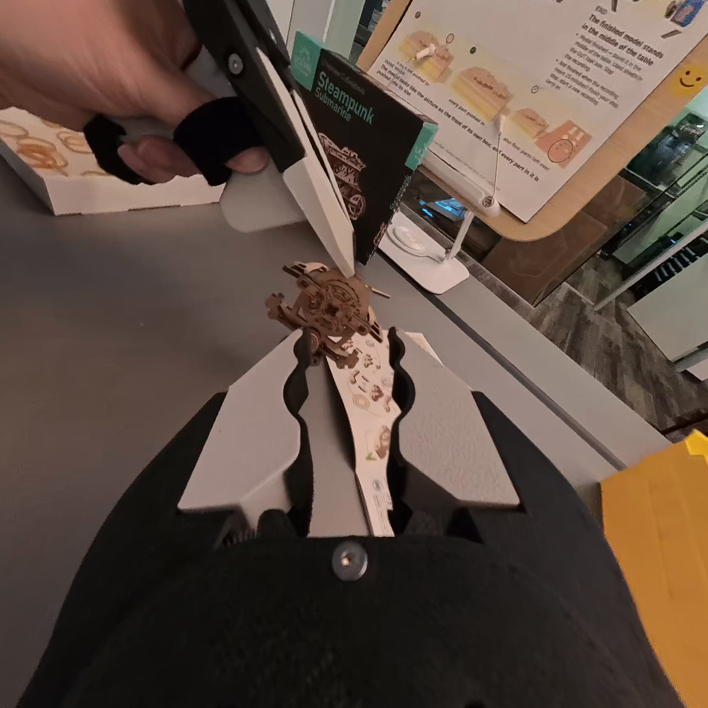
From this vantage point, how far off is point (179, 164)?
Roughly 15.9 centimeters from the viewpoint.
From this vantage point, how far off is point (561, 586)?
Roughly 5.0 centimeters from the viewpoint.
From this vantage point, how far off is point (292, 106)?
Roughly 14.1 centimeters from the viewpoint.
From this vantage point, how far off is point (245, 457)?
Roughly 7.2 centimeters from the viewpoint.
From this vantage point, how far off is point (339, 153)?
Roughly 35.7 centimeters from the viewpoint.
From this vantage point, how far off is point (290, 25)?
Roughly 260.1 centimeters from the viewpoint.
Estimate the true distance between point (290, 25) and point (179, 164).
Just about 372.1 centimeters.
